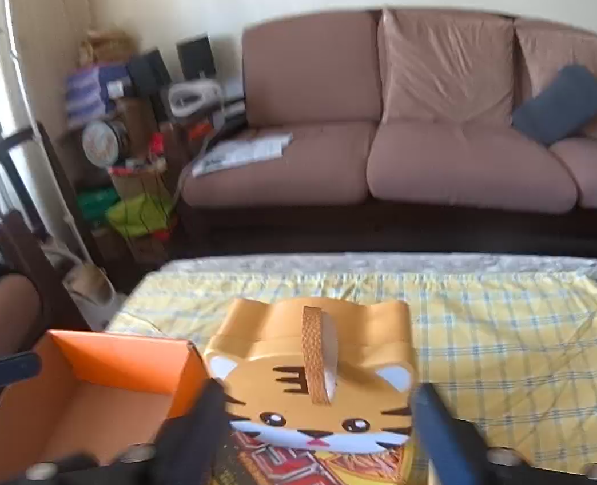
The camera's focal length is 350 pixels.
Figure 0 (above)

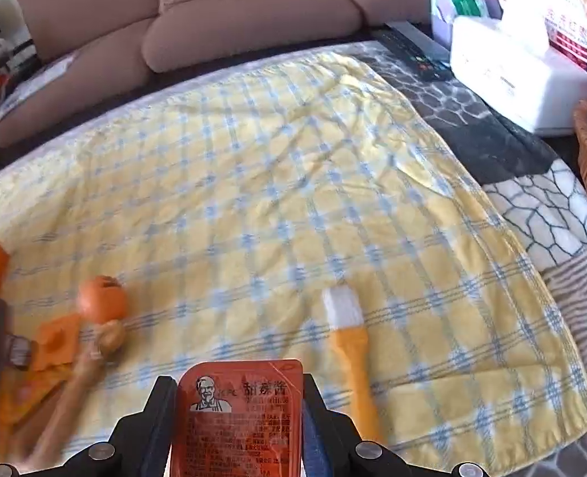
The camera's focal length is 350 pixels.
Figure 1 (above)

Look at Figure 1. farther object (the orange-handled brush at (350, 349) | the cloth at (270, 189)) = The cloth
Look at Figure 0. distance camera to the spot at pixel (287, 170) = 101.3 cm
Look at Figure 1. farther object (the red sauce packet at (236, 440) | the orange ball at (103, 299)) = The orange ball
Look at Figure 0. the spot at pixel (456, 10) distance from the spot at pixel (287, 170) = 103.6 cm
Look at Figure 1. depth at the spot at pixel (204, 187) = 32.9 cm
